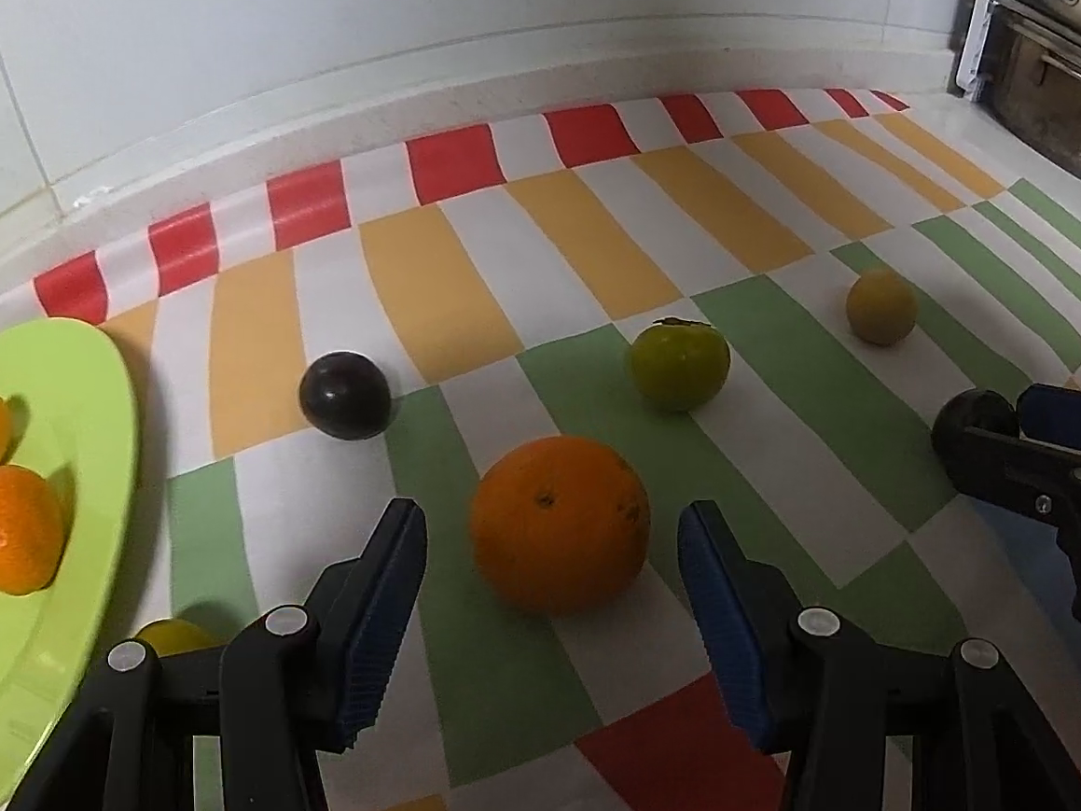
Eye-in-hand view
Question: To slide the large orange at pixel 559,538 toward the yellow fruit at pixel 880,309, which way do I push it, right or left, from the camera's view?
Answer: right

Question: In a camera coordinate system whose z axis points into the scene, would the small yellow-green fruit at pixel 172,636 sit at a higher z than the dark plum?
Answer: no

Question: Which edge should a side-to-side scan start from, left or right, if the dark plum is meant to come ahead of the yellow fruit at pixel 880,309?
Answer: left

Question: Suppose the picture is rotated 270 degrees counterclockwise. Is the lime-green plate at pixel 92,405 then in the top or bottom half?
Answer: top

Question: If this photo were printed on thin paper and held up to a light, would the dark plum look to the left or right of the green persimmon-like fruit at pixel 680,365 when seen from the back?
Answer: right

Question: Would it be correct to say the green persimmon-like fruit at pixel 680,365 sits farther from the lens than the small yellow-green fruit at pixel 172,636?
Answer: yes

